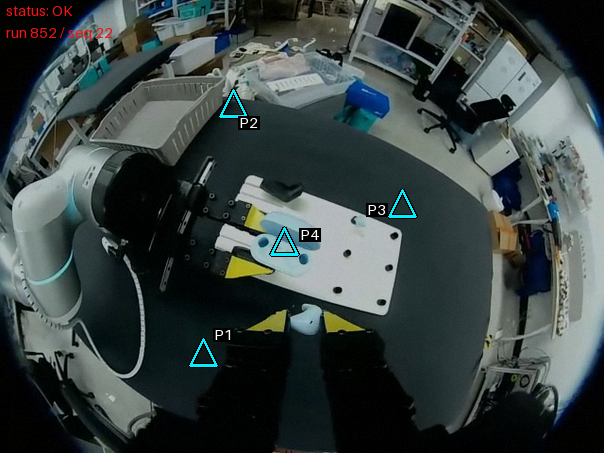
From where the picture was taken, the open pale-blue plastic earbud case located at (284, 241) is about 154mm away.
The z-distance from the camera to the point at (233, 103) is 394mm.
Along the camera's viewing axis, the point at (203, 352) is 244mm out.
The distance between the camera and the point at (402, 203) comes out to 375mm.
